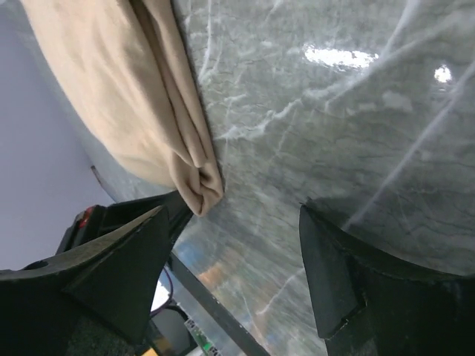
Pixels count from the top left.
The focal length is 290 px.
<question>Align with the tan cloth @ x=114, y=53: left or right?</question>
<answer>left</answer>
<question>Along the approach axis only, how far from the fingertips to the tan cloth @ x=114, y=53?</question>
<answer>about 67 millimeters</answer>
